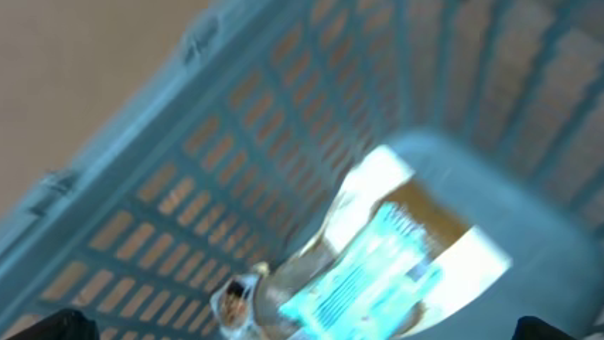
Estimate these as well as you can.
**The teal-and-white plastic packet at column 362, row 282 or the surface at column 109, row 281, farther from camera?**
teal-and-white plastic packet at column 362, row 282

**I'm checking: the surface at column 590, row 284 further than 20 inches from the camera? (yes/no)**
No.

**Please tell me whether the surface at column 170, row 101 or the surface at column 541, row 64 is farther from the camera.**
surface at column 541, row 64

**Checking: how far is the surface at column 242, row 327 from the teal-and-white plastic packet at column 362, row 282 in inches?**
4.3

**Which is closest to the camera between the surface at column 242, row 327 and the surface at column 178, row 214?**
surface at column 178, row 214

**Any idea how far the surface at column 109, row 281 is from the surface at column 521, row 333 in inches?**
9.7

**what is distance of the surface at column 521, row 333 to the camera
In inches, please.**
3.6

